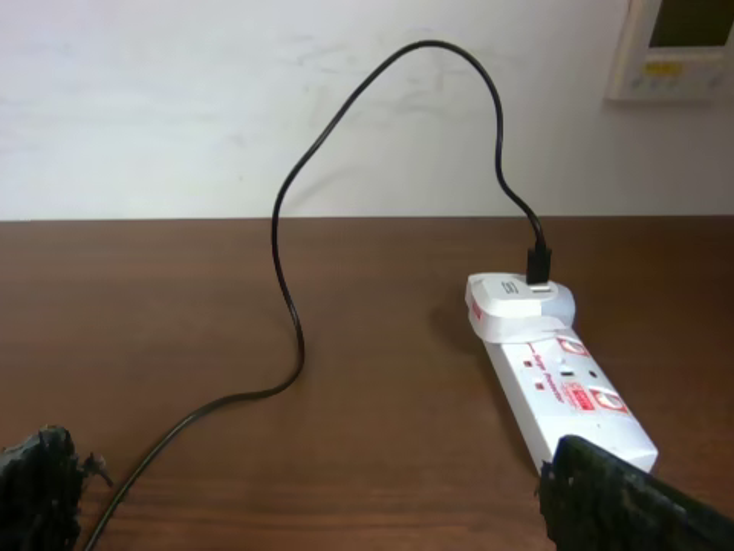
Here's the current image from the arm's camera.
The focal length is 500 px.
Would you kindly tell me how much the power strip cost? I'm sorry, but the photo can't tell me what it cost.
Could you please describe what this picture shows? A black cable runs across a brown wooden surface to a white plug on a white power strip, with a pale wall behind and dark gripper fingers at the lower edges.
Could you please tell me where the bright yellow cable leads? The cable is actually black, and one end leads to the white plug on the right.
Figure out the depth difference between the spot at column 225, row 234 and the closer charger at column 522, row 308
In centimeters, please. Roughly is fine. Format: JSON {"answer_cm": 21}
